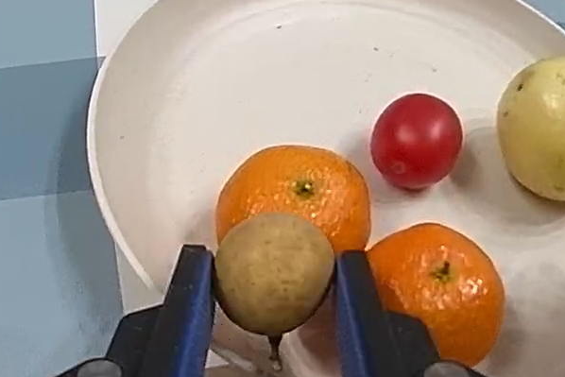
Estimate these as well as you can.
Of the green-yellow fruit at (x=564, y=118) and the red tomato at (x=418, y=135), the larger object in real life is the green-yellow fruit.
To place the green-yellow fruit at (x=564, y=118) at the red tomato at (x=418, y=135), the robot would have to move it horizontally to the left in the image.
